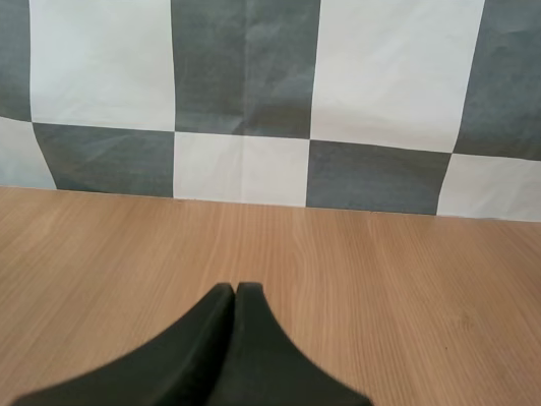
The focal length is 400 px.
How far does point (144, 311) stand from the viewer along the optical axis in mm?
318

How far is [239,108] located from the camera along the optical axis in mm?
443

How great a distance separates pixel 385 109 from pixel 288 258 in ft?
0.635

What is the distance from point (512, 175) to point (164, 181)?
1.318ft

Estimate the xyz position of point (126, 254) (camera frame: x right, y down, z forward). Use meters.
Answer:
(-0.136, 0.049, 0.379)

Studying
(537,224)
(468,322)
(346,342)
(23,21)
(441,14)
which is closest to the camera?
(346,342)

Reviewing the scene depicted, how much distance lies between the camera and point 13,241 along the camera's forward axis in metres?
0.387

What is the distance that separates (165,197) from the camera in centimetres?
47.9

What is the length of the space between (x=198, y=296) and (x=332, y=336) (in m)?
0.115

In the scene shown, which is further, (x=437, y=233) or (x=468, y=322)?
(x=437, y=233)

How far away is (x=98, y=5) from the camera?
414 mm

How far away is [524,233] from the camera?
442mm

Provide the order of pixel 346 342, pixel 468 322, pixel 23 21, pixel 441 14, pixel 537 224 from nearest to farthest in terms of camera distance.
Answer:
1. pixel 346 342
2. pixel 468 322
3. pixel 441 14
4. pixel 23 21
5. pixel 537 224

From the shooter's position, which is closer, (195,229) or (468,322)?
(468,322)

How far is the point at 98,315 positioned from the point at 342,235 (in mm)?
246

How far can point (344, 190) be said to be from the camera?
466 millimetres

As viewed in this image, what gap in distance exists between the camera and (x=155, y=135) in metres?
0.459

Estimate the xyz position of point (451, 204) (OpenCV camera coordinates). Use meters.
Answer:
(0.214, 0.001, 0.460)

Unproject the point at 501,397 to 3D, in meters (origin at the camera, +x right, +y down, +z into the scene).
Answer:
(0.157, 0.132, 0.264)

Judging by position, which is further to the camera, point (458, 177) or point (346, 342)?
point (458, 177)

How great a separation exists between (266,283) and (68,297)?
6.48 inches

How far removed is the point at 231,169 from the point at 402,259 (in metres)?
0.216

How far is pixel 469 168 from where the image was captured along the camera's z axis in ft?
1.430
